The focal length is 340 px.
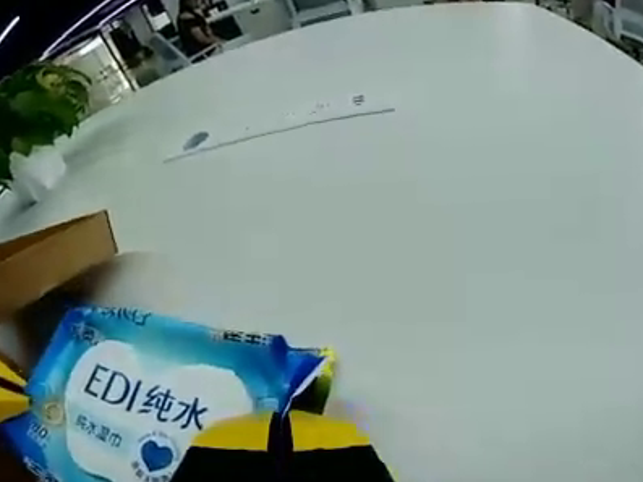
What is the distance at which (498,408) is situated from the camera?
0.124 metres

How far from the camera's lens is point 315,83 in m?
0.428

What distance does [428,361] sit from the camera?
15.0 cm

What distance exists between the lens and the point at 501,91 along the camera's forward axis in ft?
0.987

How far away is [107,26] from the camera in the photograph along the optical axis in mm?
4219

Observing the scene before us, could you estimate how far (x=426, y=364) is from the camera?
0.490ft

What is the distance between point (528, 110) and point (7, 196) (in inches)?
53.68

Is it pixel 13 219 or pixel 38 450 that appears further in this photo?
pixel 13 219

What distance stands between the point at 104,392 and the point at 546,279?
0.789 ft

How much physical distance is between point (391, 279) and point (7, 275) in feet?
0.798

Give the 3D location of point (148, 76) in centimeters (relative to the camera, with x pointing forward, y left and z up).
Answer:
(454.0, 269.1, 272.4)

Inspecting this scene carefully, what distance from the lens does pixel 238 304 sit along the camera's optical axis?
0.205 meters

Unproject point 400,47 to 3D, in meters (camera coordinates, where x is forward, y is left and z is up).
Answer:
(0.455, -0.129, 0.296)

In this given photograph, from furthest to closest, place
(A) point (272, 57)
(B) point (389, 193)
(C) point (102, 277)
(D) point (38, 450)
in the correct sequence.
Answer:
(A) point (272, 57) → (C) point (102, 277) → (B) point (389, 193) → (D) point (38, 450)

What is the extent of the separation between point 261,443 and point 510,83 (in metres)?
0.399

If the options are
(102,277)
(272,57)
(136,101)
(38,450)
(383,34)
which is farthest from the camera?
(136,101)

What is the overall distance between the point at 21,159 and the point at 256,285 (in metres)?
0.644

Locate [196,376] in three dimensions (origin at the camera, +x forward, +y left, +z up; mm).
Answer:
(135, 54, -60)

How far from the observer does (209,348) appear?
0.143m

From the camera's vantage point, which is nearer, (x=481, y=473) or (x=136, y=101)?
(x=481, y=473)

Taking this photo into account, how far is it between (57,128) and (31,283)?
560mm

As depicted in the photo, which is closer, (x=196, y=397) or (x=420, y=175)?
(x=196, y=397)

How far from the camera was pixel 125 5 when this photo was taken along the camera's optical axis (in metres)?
4.066
